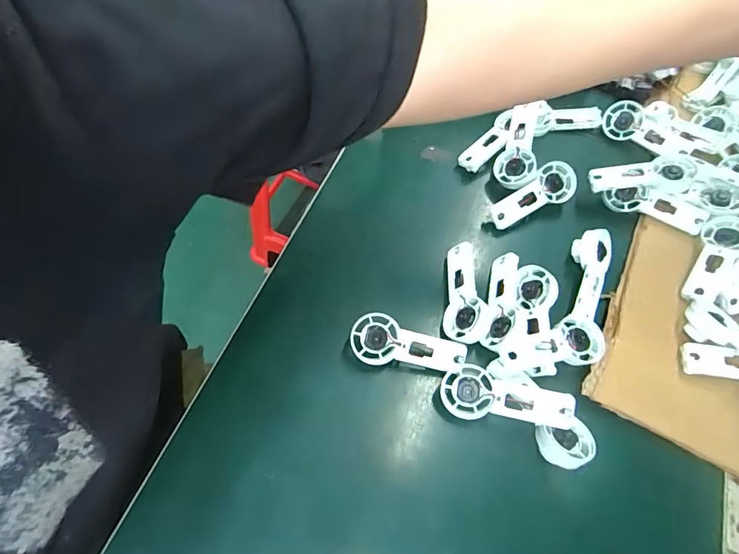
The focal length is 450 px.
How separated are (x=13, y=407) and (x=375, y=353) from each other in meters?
0.230

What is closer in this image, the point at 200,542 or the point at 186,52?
the point at 186,52

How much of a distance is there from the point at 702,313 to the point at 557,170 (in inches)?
6.98

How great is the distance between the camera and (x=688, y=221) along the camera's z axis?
16.73 inches

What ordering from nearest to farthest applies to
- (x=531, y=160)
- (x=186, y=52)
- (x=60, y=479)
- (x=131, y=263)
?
(x=186, y=52) → (x=131, y=263) → (x=60, y=479) → (x=531, y=160)

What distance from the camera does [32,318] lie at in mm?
224

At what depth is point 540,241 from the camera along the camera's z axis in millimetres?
444

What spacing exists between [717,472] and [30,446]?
484mm

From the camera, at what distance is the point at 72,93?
162 mm

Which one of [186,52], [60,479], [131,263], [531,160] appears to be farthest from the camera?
[531,160]

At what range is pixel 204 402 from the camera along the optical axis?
359mm

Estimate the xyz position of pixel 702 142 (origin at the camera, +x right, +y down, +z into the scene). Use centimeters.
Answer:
(34.5, -14.0, 46.4)

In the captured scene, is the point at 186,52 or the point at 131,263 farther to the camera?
the point at 131,263

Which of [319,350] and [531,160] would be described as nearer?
[319,350]

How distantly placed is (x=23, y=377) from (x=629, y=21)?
378mm

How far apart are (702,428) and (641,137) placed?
30.7cm

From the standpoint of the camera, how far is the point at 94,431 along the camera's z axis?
318 millimetres

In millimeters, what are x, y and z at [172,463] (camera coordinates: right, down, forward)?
(-147, 139, 333)

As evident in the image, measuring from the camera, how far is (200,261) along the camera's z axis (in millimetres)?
1319

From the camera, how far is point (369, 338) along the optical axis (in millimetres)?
356

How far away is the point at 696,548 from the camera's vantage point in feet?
1.050

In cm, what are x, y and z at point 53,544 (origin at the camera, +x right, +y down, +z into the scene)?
(-22.6, 19.2, 32.0)

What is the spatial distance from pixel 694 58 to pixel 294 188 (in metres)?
1.232
